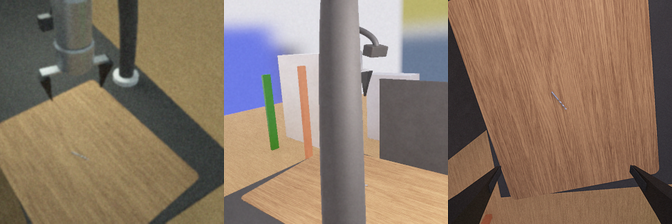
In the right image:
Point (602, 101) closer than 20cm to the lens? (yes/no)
No
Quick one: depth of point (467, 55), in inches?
Roughly 13in
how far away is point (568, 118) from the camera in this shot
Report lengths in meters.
Roughly 0.37m
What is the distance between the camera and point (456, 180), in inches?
Roughly 52in
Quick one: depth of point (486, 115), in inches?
Roughly 14in
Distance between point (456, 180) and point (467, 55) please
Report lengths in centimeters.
Roughly 141cm
